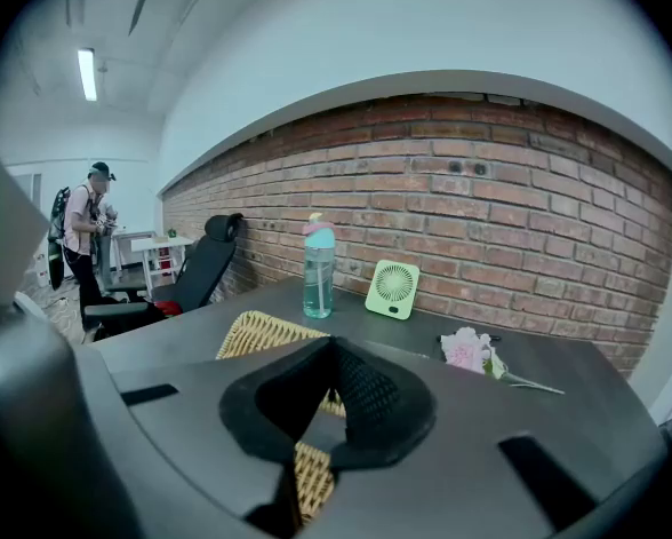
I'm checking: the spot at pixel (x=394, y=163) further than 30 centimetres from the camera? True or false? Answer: true
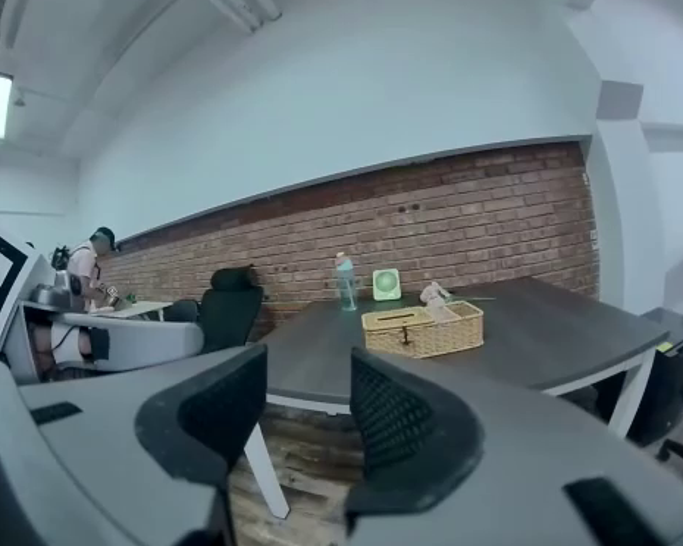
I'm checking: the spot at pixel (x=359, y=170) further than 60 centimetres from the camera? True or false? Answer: true
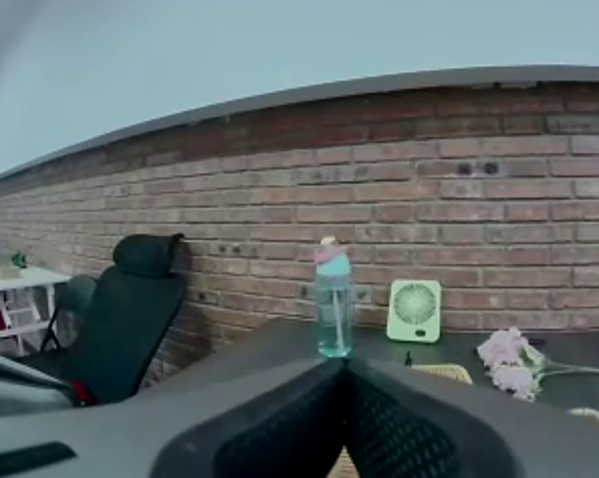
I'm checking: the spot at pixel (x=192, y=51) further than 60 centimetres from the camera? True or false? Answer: true
